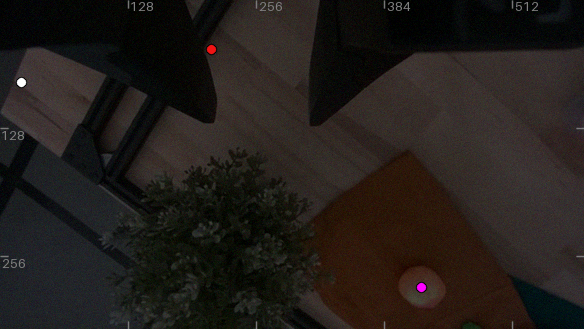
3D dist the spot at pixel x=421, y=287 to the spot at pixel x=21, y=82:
0.594 m
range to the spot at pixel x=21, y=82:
0.400 m
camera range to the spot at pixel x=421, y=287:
0.369 m
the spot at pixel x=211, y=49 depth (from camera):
0.361 m
